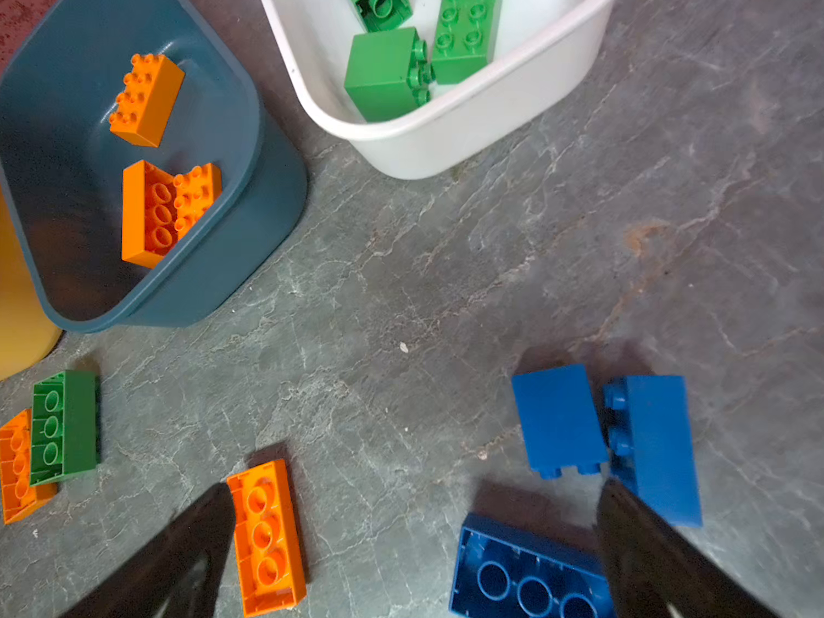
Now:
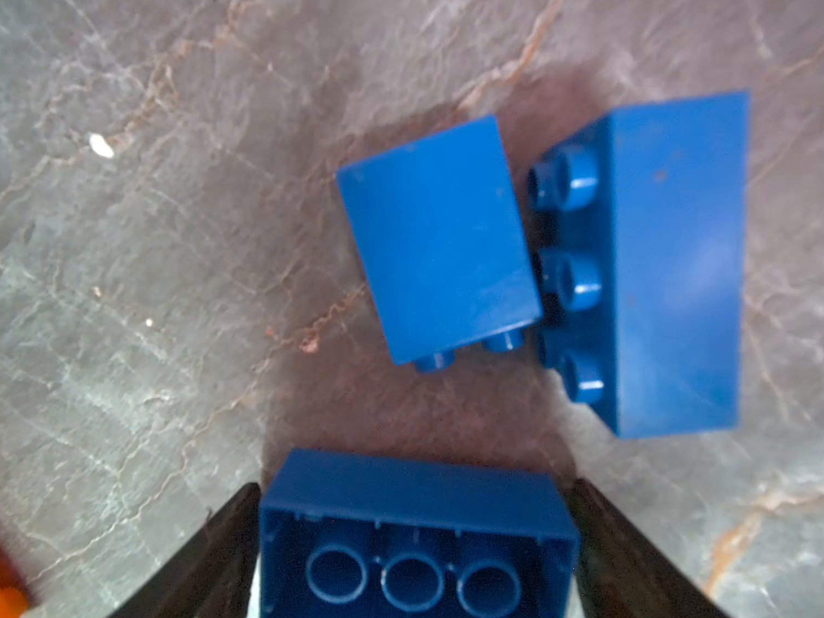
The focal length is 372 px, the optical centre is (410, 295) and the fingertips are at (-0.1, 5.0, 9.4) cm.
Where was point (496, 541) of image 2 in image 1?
[583, 585]
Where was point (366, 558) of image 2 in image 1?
[510, 575]
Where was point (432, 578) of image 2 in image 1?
[545, 597]
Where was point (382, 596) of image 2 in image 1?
[517, 603]
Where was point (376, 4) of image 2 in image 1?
[531, 305]
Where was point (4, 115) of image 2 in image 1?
[369, 331]
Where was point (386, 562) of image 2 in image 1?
[520, 580]
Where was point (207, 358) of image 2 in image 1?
[430, 453]
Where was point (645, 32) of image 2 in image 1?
[662, 329]
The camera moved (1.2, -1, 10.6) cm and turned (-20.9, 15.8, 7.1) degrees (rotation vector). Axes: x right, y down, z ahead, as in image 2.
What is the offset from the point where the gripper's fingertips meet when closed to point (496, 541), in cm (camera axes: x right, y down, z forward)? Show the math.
Match in image 1: (583, 585)
Lens distortion: small, but non-square pixels can throw off triangulation
Depth: about 7.9 cm
Right of the camera: about 1.8 cm
Down from the camera: about 4.9 cm
From the fingertips = (right, down, depth) - fingertips = (1.8, 4.9, 7.9) - (-0.1, 5.0, 9.4) = (1.9, -0.1, -1.5) cm
Is that point where the fingertips would close? yes
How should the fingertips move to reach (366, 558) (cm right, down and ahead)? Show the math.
Match in image 1: (510, 575)
Lens distortion: small
Without the rotation = (510, 575) rotated by (20.9, -15.8, -7.1) degrees = (417, 390)
Parallax in y = 390 - 558 = -168 px
Pixels from centre = 390 - 295 = 95 px
Depth = (focal length * move down - pixels from centre * move ahead) / parallax = (372 * (-1) - 95 * 10.6) / (-168) = (-372 - 1007) / (-168) = -1379 / (-168) = 8.2 cm
Right of the camera: about -1.0 cm
Down from the camera: about 5.5 cm
From the fingertips = (right, down, depth) - fingertips = (-1.0, 5.5, 8.2) - (-0.1, 5.0, 9.4) = (-0.9, 0.5, -1.2) cm
Is that point where the fingertips would close? yes
